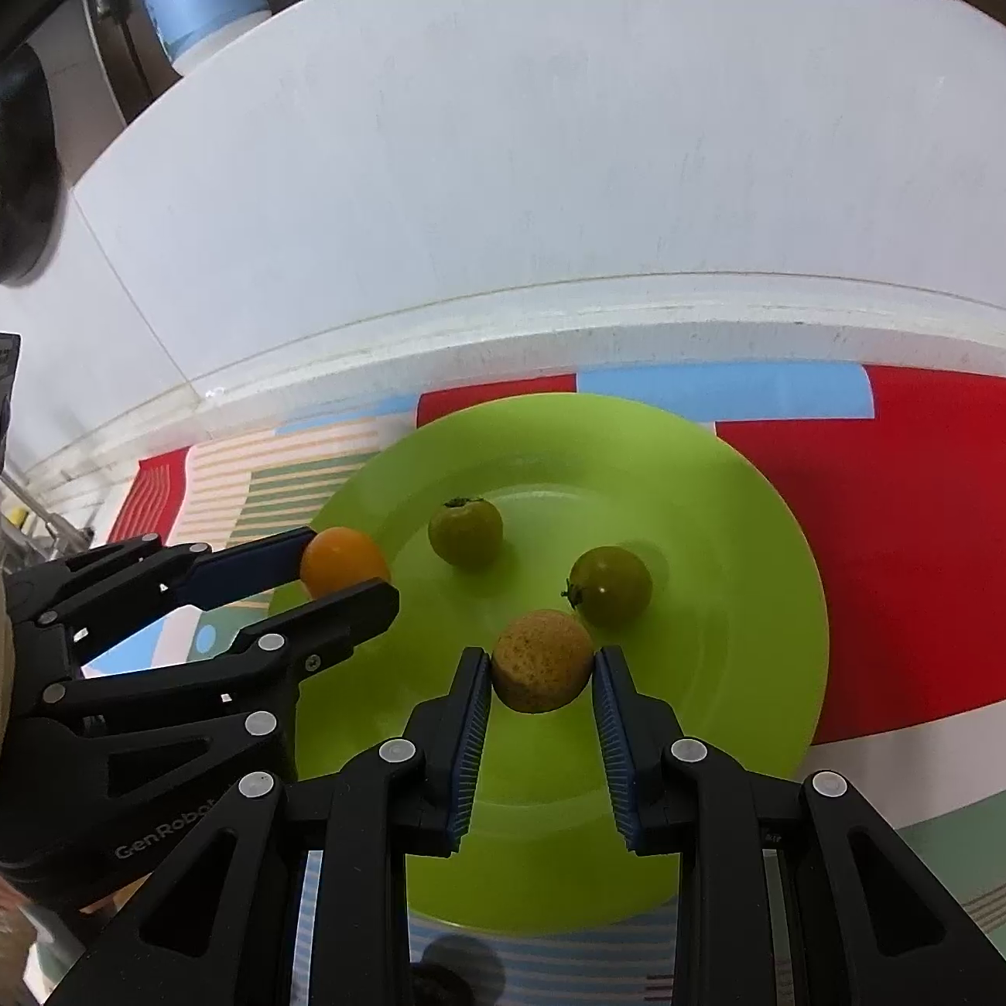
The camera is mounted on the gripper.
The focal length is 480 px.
The horizontal direction the small yellow speckled fruit at pixel (544, 651) must move in the image to reach the green plate at pixel (729, 641) is right.
To place the small yellow speckled fruit at pixel (544, 651) at the patterned cloth at pixel (927, 693), the robot would have to move it horizontally to the right in the image.
